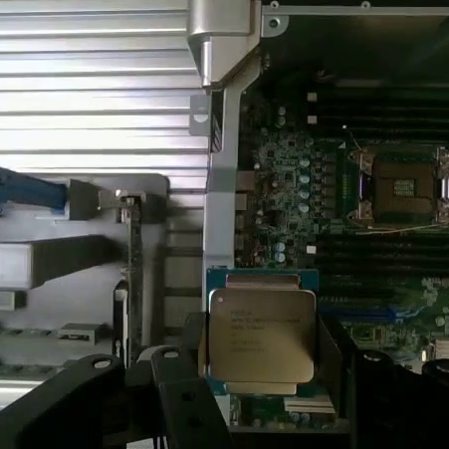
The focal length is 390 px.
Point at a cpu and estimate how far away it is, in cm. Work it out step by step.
Pixel: (263, 336)
Edges: (258, 393), (261, 270)
Apparent size = √((261 − 258)² + (393 − 270)²) = 123 px
True size ≈ 4.4 cm
Distance from the camera = focal length × true size ÷ apparent size = 390 × 4.4 ÷ 123 = 14.0 cm
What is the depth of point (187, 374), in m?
0.09
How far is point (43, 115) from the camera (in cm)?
39.9
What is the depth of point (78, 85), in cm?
39.7
